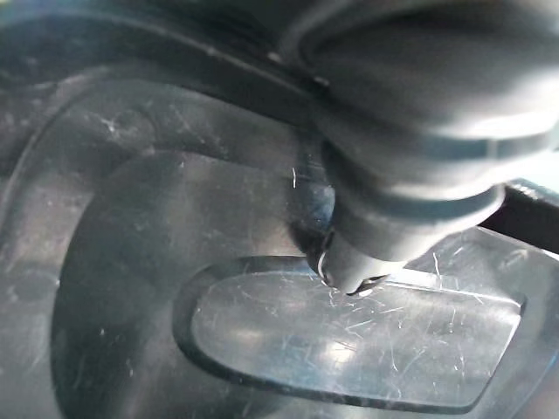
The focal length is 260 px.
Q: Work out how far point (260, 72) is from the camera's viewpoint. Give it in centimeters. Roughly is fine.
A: 8 cm.
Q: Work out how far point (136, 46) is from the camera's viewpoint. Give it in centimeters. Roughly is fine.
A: 7 cm.
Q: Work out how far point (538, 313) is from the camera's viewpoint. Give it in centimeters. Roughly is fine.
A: 15 cm.
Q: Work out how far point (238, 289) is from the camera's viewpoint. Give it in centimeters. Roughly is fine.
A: 11 cm.
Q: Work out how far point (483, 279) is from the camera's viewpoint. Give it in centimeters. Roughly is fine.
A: 13 cm.
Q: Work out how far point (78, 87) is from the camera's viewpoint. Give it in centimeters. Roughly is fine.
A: 8 cm.
